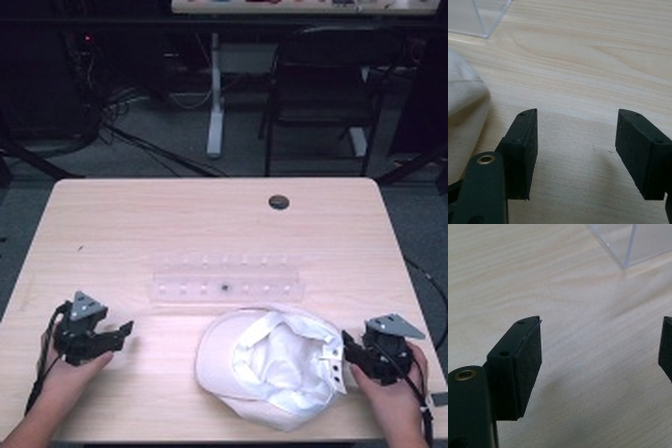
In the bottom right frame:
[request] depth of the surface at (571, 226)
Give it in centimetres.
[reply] About 17.9 centimetres
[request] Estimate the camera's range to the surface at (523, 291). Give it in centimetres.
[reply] About 15.0 centimetres
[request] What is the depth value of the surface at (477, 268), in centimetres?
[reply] About 16.4 centimetres
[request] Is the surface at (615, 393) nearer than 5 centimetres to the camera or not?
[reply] No
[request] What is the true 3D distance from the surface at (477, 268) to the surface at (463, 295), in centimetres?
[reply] About 2.5 centimetres
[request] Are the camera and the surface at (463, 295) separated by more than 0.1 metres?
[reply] Yes
